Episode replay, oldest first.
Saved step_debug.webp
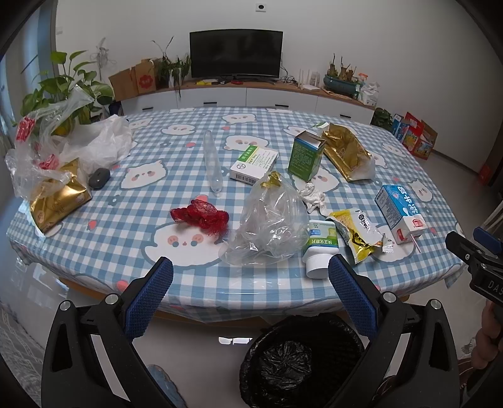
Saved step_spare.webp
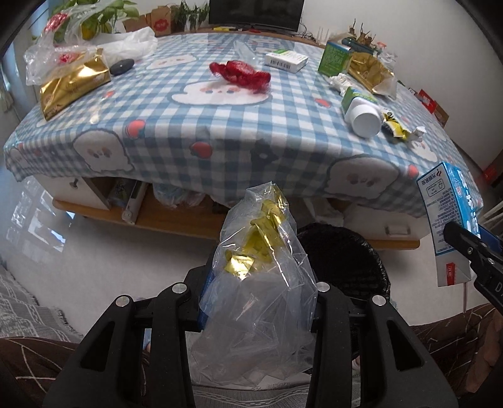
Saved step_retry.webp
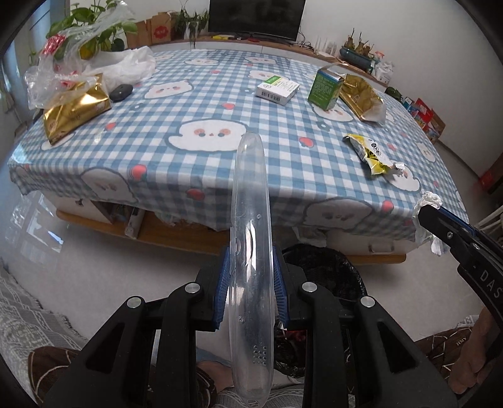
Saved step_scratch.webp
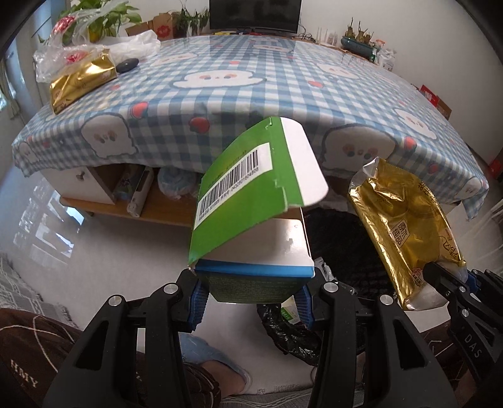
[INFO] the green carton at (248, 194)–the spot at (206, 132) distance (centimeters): 17.1
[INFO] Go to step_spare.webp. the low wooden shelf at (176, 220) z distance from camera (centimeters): 43.8
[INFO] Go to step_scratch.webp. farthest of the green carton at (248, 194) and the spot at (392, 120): spot at (392, 120)
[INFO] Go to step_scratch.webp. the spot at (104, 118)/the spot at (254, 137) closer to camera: spot at (254, 137)
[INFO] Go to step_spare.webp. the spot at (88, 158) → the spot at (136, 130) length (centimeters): 11.2
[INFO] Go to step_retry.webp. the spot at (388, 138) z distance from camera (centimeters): 33.5
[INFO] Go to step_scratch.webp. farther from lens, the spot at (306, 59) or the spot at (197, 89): spot at (306, 59)
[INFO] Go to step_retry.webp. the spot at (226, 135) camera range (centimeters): 25.4
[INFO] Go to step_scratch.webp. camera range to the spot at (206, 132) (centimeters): 19.9
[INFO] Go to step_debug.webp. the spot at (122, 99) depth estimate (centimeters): 119.6
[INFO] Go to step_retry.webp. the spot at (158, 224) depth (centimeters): 48.1
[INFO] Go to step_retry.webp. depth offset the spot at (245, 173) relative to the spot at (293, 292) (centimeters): 7.6
